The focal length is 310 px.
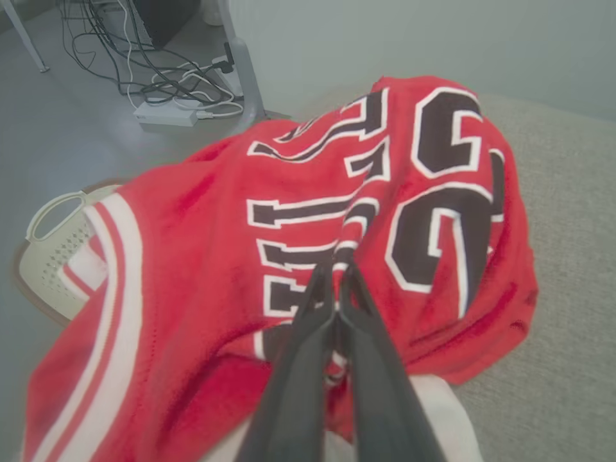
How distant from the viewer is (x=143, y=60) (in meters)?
1.223

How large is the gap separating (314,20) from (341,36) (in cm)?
5.5

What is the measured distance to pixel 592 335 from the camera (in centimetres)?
12.7

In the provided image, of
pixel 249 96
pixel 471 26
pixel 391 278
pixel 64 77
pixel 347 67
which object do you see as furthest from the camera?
pixel 64 77

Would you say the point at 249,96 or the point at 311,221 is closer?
the point at 311,221

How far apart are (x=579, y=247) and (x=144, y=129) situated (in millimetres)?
1103

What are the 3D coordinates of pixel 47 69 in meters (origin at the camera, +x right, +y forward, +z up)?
(-0.985, 1.274, 0.612)

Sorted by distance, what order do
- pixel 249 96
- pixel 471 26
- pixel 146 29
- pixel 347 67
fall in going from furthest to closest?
pixel 146 29, pixel 249 96, pixel 347 67, pixel 471 26

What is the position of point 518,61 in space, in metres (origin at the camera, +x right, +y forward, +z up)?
(0.315, 0.439, 0.256)

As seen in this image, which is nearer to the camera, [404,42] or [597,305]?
[597,305]

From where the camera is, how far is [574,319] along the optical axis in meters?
0.133

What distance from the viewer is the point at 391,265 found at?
4.03 inches

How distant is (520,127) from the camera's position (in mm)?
236

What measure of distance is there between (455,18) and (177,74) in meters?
0.992

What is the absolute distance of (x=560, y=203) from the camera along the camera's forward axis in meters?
0.179

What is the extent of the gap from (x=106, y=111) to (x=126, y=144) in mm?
221

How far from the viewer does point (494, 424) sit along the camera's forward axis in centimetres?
11.5

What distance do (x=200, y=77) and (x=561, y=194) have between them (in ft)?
3.793

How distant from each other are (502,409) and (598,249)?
0.110 m

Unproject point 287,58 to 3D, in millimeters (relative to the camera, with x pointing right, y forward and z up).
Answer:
(-38, 640, 342)

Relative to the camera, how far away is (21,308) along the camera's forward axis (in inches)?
24.41

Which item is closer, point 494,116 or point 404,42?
point 494,116

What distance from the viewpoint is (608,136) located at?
0.221 m
